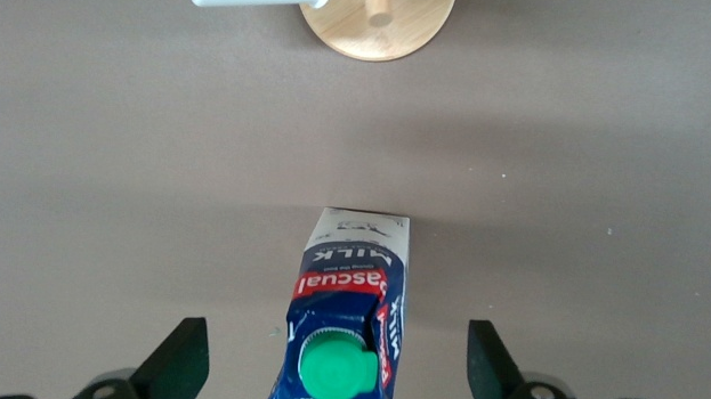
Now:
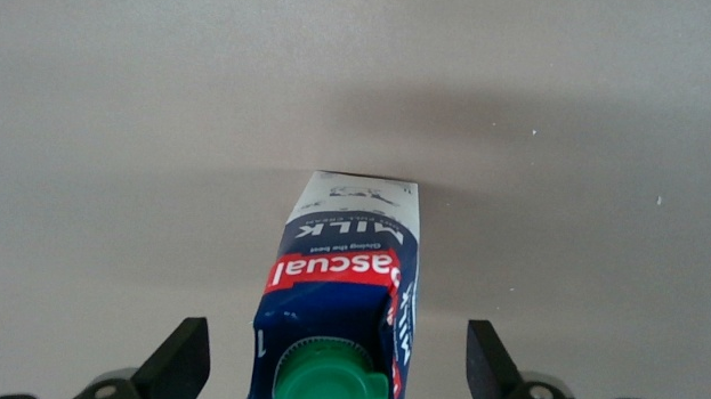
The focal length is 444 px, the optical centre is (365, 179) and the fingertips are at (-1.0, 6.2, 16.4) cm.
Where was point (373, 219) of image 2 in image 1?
[370, 247]
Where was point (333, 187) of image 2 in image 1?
[340, 221]
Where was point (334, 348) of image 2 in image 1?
[340, 335]
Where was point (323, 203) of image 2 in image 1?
[332, 235]
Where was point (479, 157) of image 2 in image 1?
[460, 196]
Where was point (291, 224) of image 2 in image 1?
[308, 251]
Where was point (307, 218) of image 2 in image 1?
[320, 246]
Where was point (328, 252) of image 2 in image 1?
[336, 271]
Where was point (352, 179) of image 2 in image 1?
[355, 214]
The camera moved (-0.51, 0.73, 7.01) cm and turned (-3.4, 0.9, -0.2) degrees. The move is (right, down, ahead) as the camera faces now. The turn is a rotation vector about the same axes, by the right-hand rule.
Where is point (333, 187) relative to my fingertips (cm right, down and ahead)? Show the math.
In image 1: (340, 221)
Lens distortion: small
With the camera's turn undone = (340, 221) rotated by (3.4, -0.9, 0.2) degrees = (333, 194)
Shift in y = 194 - 187 = 7 px, too small to triangulate
Depth ~ 26.3 cm
Right of the camera = (x - centre x) * depth / focal length = (333 - 365) * 26.3 / 444 = -1.9 cm
Down from the camera = (y - centre y) * depth / focal length = (187 - 179) * 26.3 / 444 = 0.5 cm
From the fingertips = (right, down, depth) - fingertips = (-1.9, 0.5, 26.3) - (-1.0, 6.2, 16.4) = (-0.9, -5.7, 9.9) cm
If I closed now, would that point be between the fingertips? no
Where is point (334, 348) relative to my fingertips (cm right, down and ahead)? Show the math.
In image 1: (340, 335)
Lens distortion: small
With the camera's turn undone = (340, 335) rotated by (3.4, -0.9, 0.2) degrees = (333, 306)
Shift in y = 306 - 348 = -42 px
Pixels from centre = 306 - 179 = 127 px
Depth = (focal length * move down - pixels from centre * move ahead) / shift = (444 * 0.73 - 127 * 7.01) / (-42) = (324.12 - 890.27) / (-42) = -566.15 / (-42) = 13.5 cm
Right of the camera = (x - centre x) * depth / focal length = (334 - 365) * 13.5 / 444 = -0.9 cm
Down from the camera = (y - centre y) * depth / focal length = (348 - 179) * 13.5 / 444 = 5.1 cm
From the fingertips = (right, down, depth) - fingertips = (-0.9, 5.1, 13.5) - (-1.0, 6.2, 16.4) = (0.1, -1.1, -2.9) cm
If I closed now, would that point be between the fingertips? maybe
